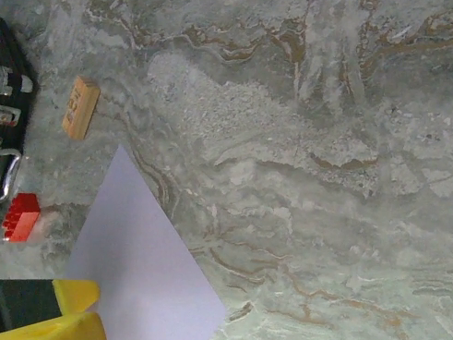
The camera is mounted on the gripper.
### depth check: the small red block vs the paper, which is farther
The small red block is farther.

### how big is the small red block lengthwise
Roughly 2.7 inches at its longest.

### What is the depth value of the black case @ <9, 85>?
17.5 inches.

